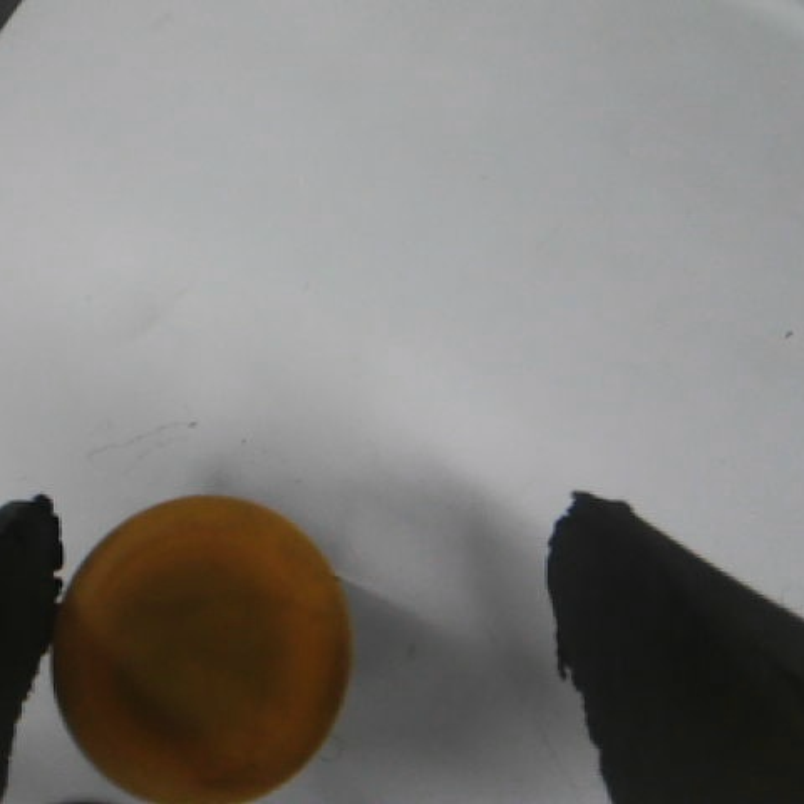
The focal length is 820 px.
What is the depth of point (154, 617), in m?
0.105
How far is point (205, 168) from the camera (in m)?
0.197
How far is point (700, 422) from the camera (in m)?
0.187
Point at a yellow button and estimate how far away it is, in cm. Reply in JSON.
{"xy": [201, 649], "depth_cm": 10.4}
